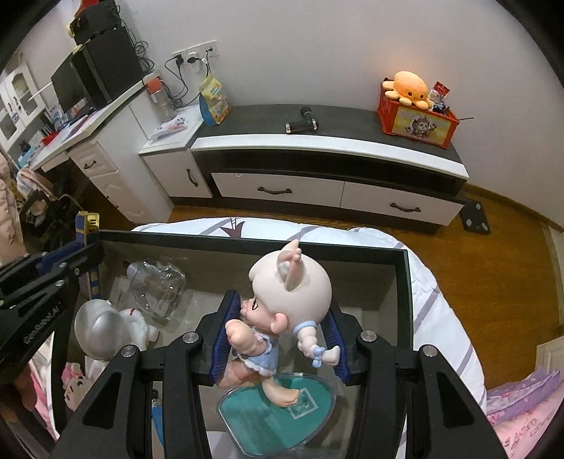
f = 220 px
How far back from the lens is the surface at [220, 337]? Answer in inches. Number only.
3
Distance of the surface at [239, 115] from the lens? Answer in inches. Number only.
35
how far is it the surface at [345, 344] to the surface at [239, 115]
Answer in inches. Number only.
41
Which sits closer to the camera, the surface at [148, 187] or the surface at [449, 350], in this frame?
surface at [449, 350]
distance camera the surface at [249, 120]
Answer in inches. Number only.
33
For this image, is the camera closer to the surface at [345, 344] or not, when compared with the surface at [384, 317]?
Yep
